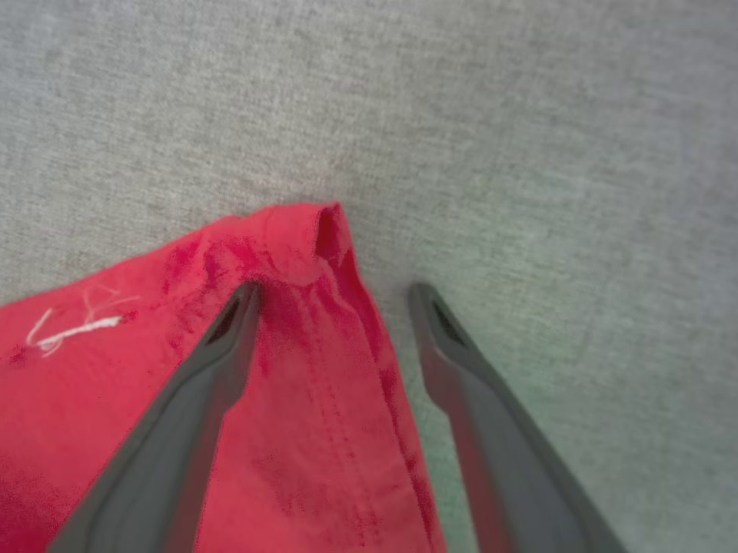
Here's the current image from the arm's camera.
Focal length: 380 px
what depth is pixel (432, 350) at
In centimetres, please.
8.4 centimetres
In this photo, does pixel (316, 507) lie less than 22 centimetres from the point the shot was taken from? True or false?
true
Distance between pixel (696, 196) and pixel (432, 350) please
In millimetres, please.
76 millimetres
